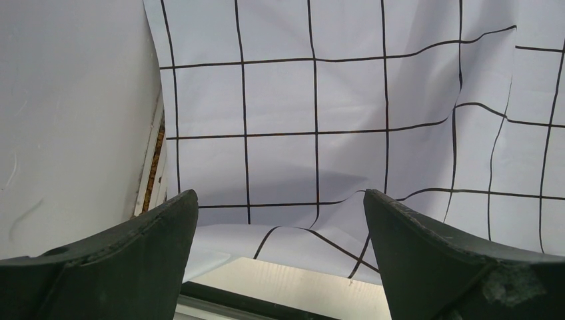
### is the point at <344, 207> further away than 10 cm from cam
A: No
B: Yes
B

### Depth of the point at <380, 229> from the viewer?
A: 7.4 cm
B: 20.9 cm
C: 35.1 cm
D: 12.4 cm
D

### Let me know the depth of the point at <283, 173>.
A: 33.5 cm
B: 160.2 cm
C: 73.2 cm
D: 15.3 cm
A

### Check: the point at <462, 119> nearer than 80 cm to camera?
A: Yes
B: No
A

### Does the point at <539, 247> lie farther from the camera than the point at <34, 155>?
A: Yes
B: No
A

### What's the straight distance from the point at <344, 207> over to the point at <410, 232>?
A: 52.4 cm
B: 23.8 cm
B

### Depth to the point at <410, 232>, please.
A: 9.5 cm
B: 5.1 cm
A

